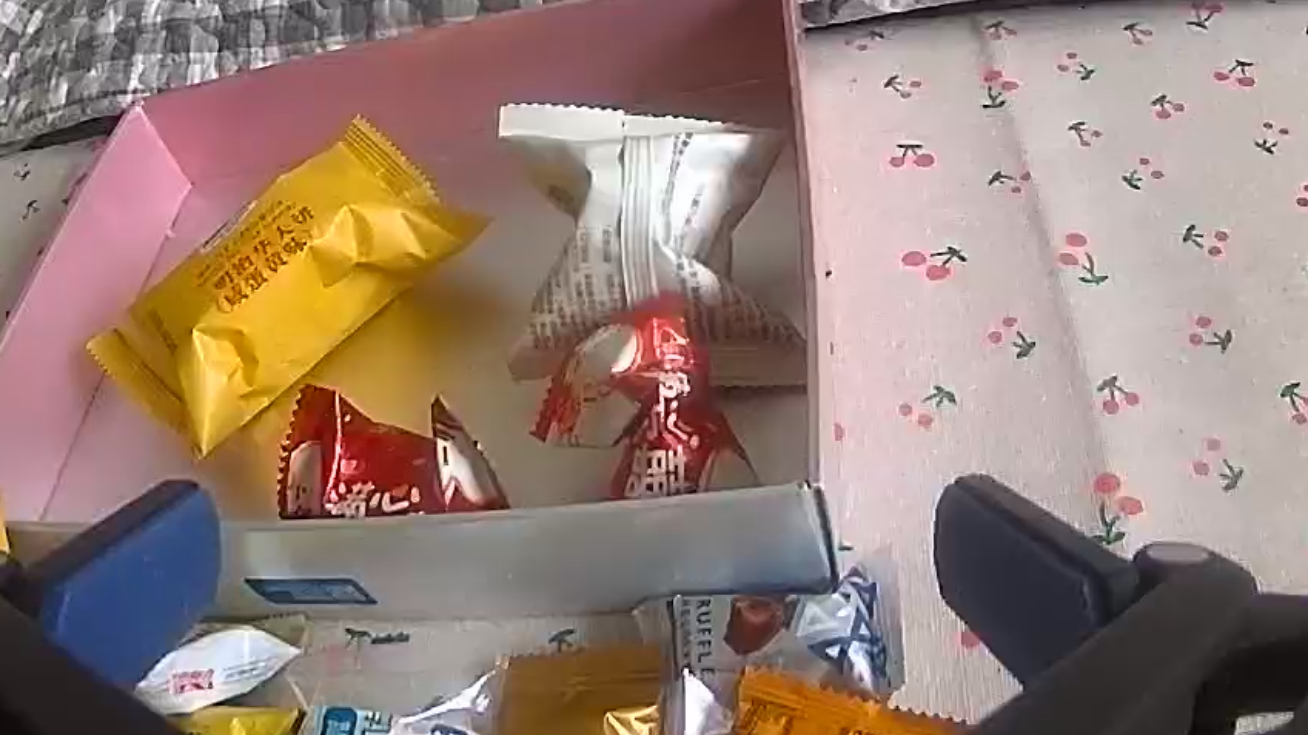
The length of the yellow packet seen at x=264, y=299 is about 112 mm.
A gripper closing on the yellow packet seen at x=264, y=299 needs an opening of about 48 mm.
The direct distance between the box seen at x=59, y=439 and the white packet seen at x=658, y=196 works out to 214 mm.
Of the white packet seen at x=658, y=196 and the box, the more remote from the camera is the box.
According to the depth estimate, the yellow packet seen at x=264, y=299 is 315 mm from the camera.
